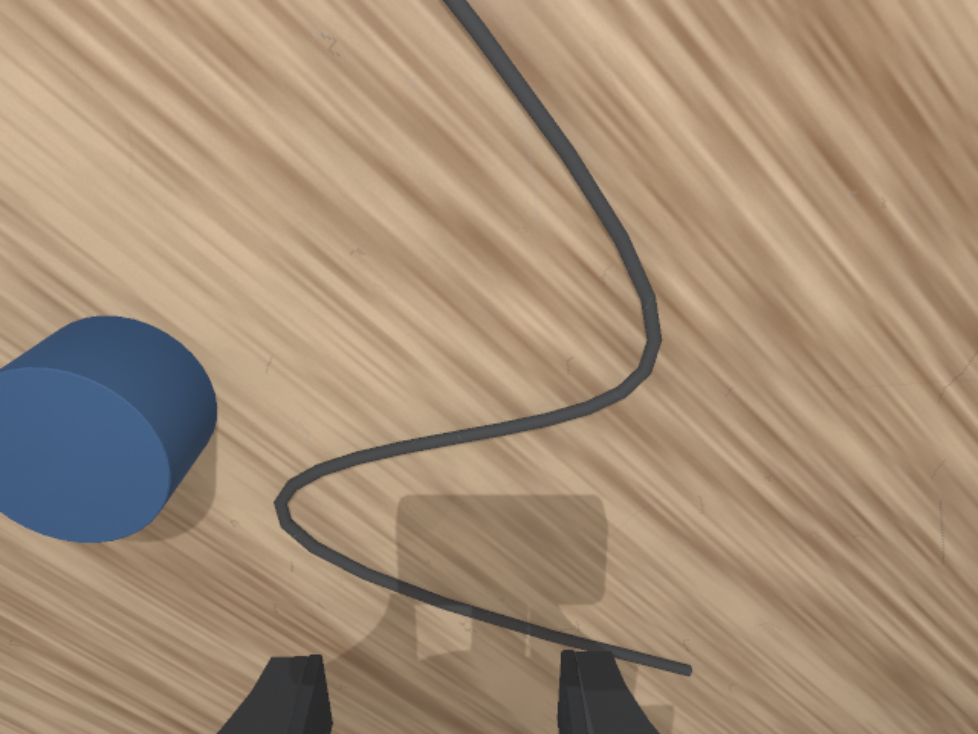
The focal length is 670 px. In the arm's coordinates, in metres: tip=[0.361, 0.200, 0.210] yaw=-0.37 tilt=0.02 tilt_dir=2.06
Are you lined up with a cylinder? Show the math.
Cylinder: pixel (100, 428)
Spot straight below the gripper: (465, 346)
Gap right in the image: about -0.103 m
Gap up in the image: about -0.008 m
Image right, in the arm's axes = (cos(yaw), sin(yaw)) = (cos(-0.37), sin(-0.37)) = (0.932, -0.362)
Image up, in the arm's axes = (-sin(yaw), cos(yaw)) = (0.362, 0.932)
Move = gap right * image right + gap up * image up = -0.103 * (0.932, -0.362) + (-0.008) * (0.362, 0.932) = (-0.099, 0.030) m
New position = tip + move = (0.361, 0.200) + (-0.099, 0.030) = (0.262, 0.230) m
Distance to move = sqrt((-0.099)^2 + 0.030^2) = 0.103 m
Lined up (within 0.02 m)? 0.103 >= 0.02, so no
